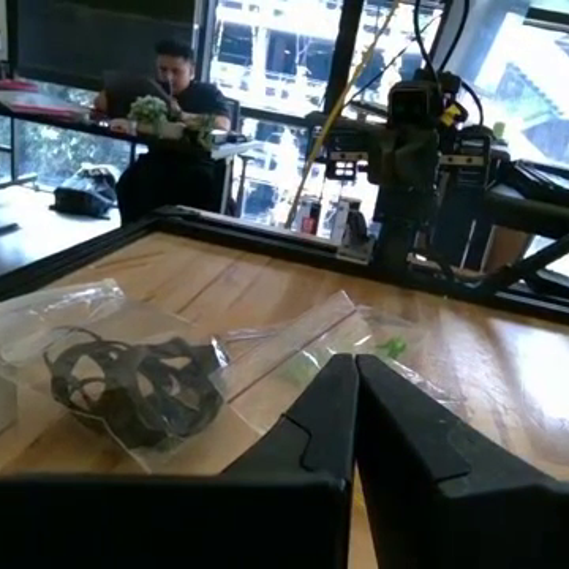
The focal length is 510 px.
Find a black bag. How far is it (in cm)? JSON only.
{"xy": [84, 196], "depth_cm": 370.8}
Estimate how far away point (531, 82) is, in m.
2.677
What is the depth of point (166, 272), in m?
0.624
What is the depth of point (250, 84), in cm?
284.3
